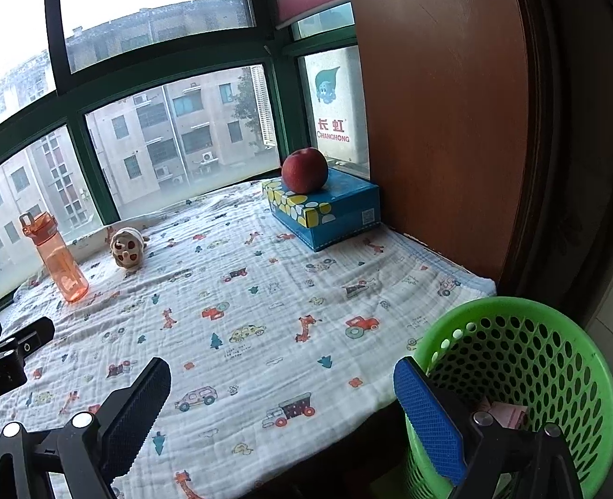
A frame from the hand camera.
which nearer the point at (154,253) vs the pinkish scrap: pinkish scrap
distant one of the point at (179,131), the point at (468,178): point at (179,131)
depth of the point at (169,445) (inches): 8.9
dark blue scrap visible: NO
